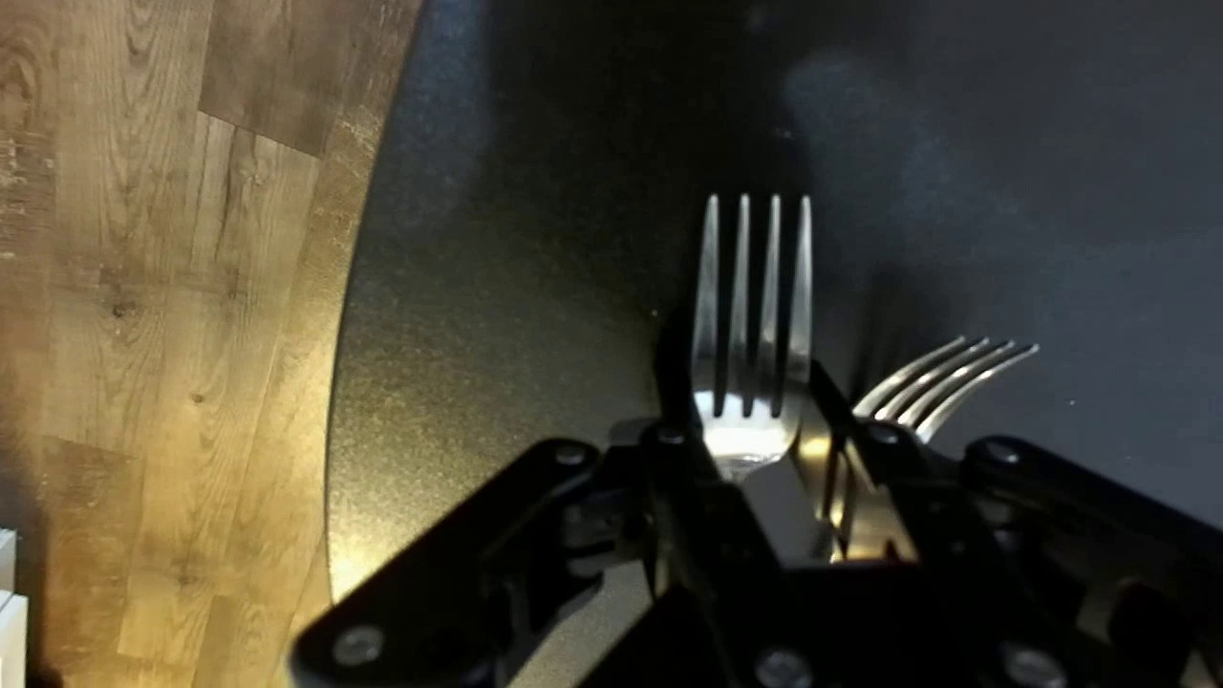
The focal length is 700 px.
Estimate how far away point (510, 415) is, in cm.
17.6
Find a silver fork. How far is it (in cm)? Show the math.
Pixel: (749, 423)
Edges: (693, 336), (811, 339)
Size in pixels = sqrt((811 - 693)^2 + (339 - 336)^2) = 118 px
Physical size: about 2.5 cm
Depth = focal length * physical size / size in pixels = 700 * 2.5 / 118 = 14.8 cm
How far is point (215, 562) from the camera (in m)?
1.30
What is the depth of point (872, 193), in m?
0.15
